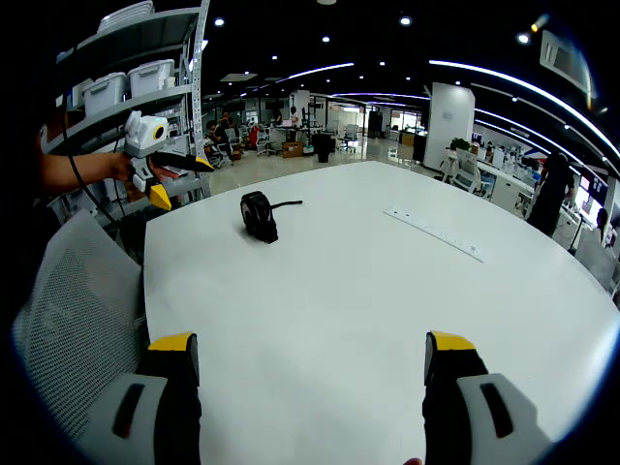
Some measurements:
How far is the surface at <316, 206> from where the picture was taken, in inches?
About 21.3 in.
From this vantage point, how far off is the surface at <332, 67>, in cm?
I'd estimate 392.7 cm.
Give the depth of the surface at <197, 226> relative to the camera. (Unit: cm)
The camera is 46.1 cm from the surface at <197, 226>.
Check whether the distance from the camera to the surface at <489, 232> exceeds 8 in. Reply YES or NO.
YES
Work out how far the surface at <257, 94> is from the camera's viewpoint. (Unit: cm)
I'd say 499.0 cm.
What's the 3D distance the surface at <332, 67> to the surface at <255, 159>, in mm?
3256 mm
